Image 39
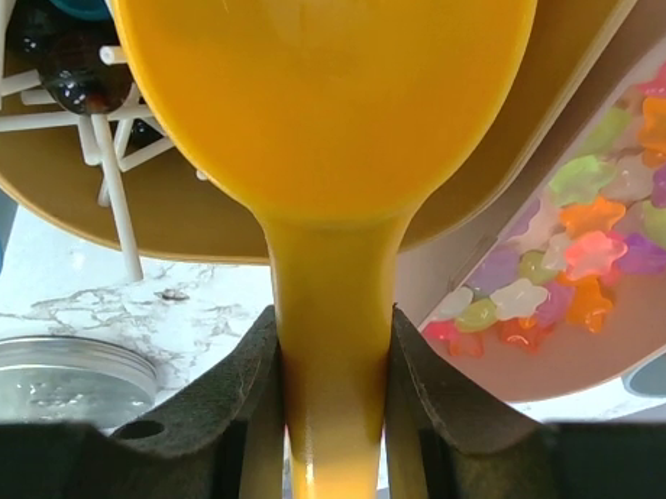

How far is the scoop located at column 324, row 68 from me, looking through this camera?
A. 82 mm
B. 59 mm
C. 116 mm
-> A
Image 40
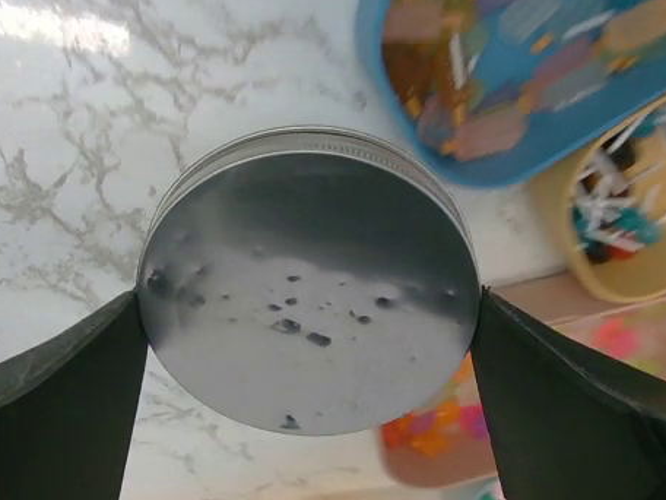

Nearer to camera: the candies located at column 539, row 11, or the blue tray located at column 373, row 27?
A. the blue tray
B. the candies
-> A
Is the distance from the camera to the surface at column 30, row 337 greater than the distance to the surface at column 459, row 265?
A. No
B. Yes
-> B
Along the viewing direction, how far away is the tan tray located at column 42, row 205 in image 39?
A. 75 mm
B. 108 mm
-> B
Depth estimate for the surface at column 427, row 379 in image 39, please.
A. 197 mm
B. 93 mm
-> B
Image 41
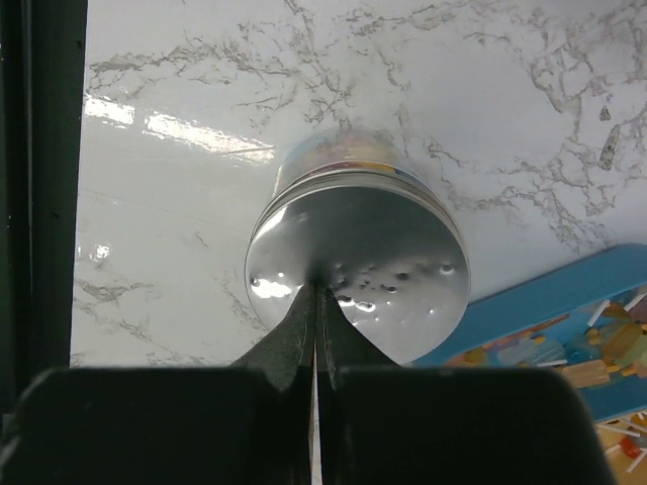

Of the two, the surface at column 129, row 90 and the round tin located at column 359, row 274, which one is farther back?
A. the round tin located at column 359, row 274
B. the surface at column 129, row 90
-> B
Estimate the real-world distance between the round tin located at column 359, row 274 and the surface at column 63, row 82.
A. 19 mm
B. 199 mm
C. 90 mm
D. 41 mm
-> B
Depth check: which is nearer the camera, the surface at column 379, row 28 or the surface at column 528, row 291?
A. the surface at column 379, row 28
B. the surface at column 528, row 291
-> A
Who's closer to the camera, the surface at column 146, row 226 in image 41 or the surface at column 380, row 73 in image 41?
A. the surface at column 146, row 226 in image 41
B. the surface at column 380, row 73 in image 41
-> B
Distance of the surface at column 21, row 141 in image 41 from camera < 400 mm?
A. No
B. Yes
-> B
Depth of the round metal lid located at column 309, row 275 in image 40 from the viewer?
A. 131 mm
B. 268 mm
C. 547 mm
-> A
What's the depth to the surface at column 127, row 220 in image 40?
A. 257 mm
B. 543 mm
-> A
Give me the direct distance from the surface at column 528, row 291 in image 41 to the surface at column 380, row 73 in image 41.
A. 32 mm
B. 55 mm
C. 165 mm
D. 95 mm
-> C
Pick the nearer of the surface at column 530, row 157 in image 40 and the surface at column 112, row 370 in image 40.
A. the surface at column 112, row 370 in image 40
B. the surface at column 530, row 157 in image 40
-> A
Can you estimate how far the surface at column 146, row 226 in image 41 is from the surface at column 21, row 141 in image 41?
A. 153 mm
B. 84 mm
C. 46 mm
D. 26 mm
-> B
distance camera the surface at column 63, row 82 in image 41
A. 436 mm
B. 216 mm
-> B
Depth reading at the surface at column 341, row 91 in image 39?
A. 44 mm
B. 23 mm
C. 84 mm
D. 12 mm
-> C
